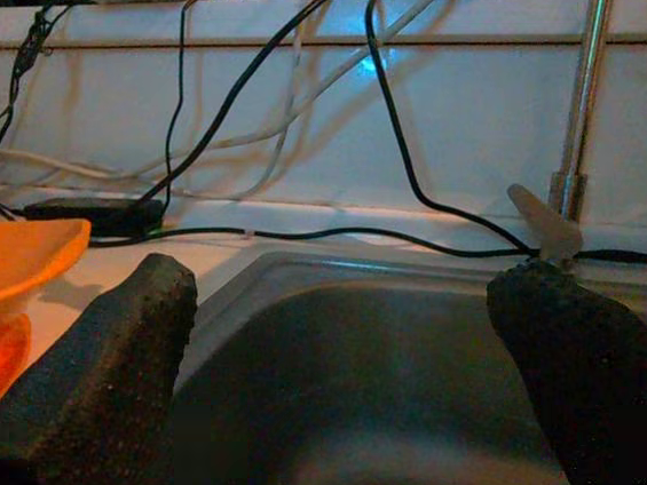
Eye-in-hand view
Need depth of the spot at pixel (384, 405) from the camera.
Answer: 41.2 centimetres
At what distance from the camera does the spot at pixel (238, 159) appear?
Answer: 48.8 centimetres
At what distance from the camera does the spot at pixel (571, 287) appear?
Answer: 8.4 centimetres
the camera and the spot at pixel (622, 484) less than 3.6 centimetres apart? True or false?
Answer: False
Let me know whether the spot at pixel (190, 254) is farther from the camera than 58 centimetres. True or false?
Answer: False
